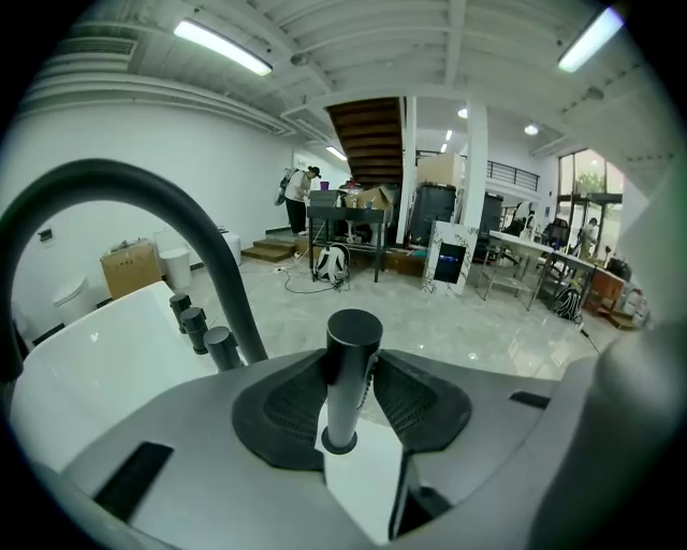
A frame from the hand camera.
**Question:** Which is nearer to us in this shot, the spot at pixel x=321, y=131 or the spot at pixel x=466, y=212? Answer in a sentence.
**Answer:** From the camera's viewpoint, the closer of the spot at pixel x=321, y=131 and the spot at pixel x=466, y=212 is the spot at pixel x=466, y=212.

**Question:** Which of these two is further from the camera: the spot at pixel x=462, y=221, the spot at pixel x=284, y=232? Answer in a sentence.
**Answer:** Seen from the camera, of the spot at pixel x=462, y=221 and the spot at pixel x=284, y=232 the further one is the spot at pixel x=284, y=232.

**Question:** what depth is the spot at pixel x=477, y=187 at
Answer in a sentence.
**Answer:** In this image, the depth of the spot at pixel x=477, y=187 is roughly 1.5 meters.

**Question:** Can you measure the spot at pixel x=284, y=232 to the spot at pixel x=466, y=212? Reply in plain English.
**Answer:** Straight-line distance, the spot at pixel x=284, y=232 to the spot at pixel x=466, y=212: 3.5 meters.

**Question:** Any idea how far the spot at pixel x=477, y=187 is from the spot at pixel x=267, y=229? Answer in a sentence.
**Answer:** The segment joining the spot at pixel x=477, y=187 and the spot at pixel x=267, y=229 has a length of 3.8 meters.

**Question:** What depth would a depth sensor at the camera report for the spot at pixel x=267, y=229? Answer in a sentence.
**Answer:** In this image, the depth of the spot at pixel x=267, y=229 is roughly 3.3 meters.

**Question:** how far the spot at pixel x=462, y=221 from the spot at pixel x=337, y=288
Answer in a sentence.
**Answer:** Between the spot at pixel x=462, y=221 and the spot at pixel x=337, y=288, the distance is 1.8 meters.

